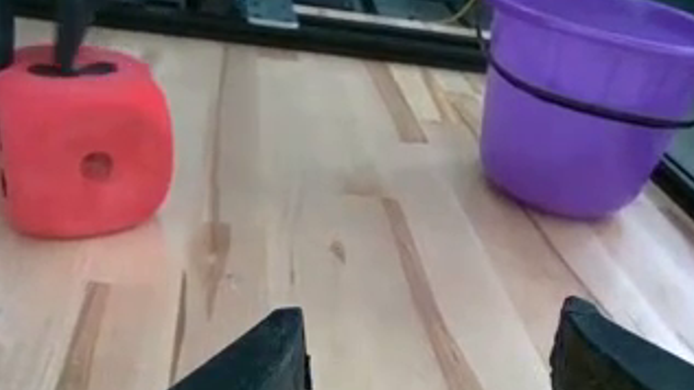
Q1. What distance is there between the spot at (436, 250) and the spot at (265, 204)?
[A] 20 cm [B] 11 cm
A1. B

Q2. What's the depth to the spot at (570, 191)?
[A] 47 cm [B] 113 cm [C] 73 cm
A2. A

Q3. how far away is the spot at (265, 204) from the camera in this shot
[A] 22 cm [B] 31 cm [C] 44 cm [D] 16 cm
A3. C

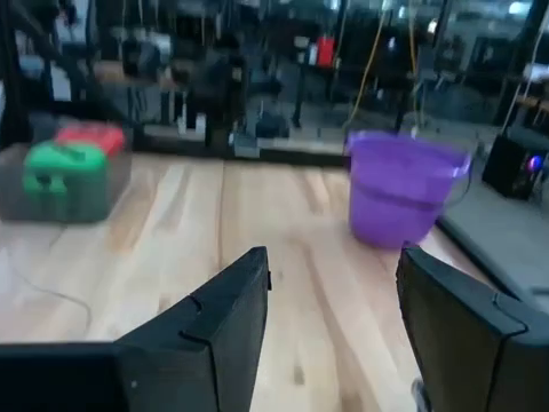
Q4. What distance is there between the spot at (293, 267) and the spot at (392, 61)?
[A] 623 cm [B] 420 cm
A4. B

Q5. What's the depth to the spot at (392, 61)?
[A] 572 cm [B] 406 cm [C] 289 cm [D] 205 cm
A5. B

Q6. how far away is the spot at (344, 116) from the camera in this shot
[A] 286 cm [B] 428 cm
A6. B

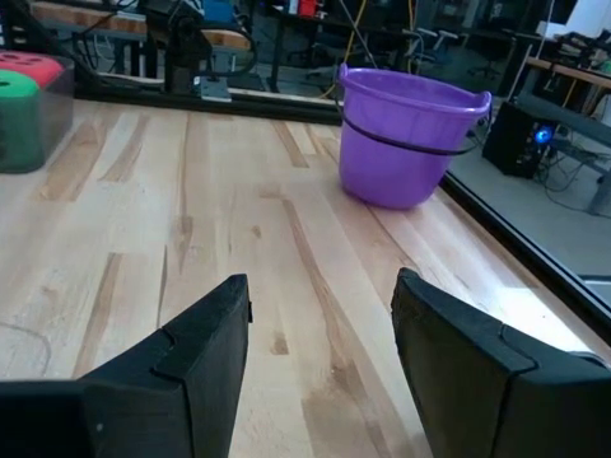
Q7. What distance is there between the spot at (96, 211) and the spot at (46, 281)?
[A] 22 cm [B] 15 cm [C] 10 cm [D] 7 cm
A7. C

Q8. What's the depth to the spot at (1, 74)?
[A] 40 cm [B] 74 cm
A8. A

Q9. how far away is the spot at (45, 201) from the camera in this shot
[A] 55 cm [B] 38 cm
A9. B

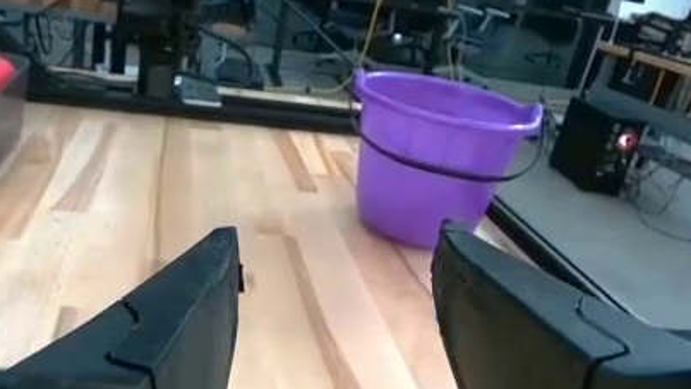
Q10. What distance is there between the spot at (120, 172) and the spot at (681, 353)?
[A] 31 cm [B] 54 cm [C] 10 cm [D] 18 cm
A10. B

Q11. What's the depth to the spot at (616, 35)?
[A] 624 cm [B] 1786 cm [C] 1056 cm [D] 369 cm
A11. D

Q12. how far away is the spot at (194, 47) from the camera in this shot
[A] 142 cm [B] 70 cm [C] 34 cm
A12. B

